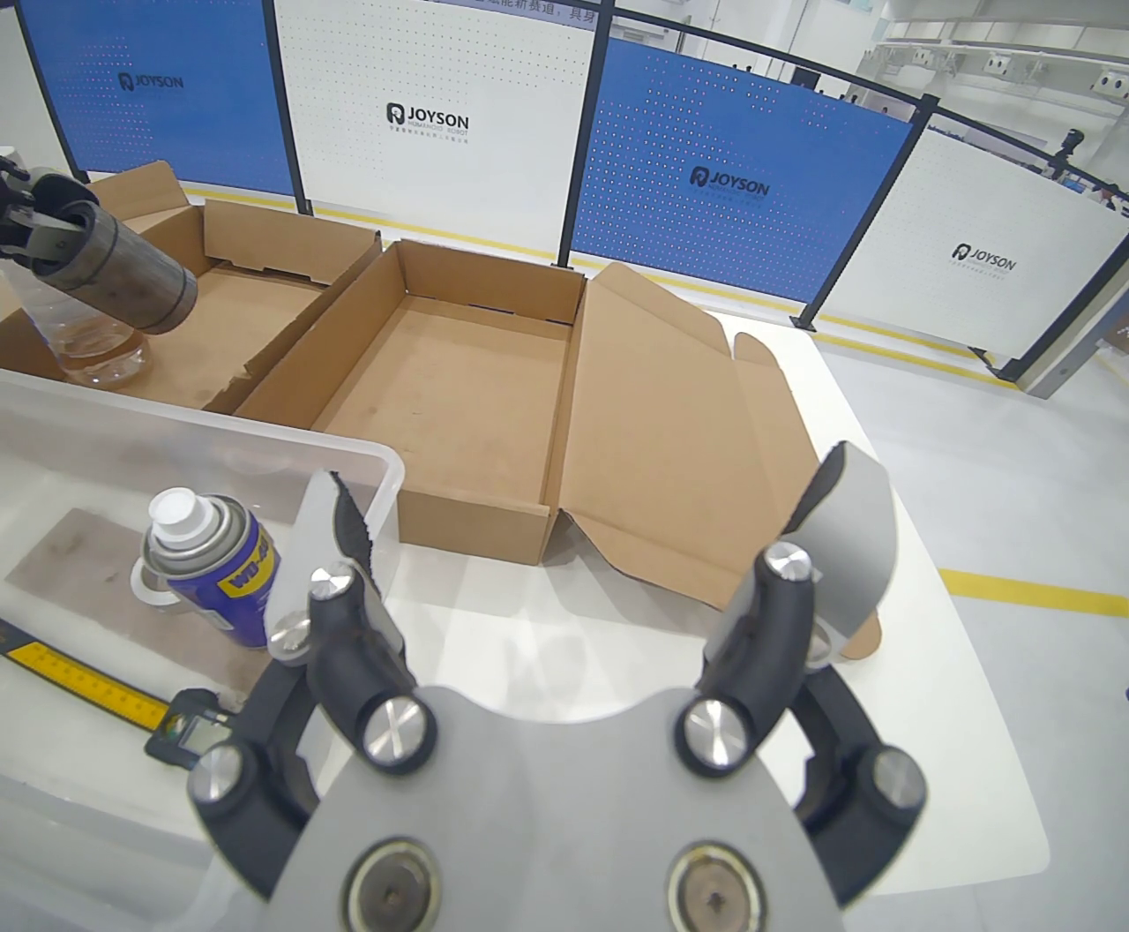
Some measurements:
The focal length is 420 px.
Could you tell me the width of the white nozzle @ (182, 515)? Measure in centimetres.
Probably around 2.6 cm.
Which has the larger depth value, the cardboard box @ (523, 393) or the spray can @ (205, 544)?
The cardboard box is further away.
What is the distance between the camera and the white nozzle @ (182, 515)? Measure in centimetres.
16.1 cm, roughly.
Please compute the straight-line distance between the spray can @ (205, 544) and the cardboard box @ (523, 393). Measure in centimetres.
roughly 28.5 cm
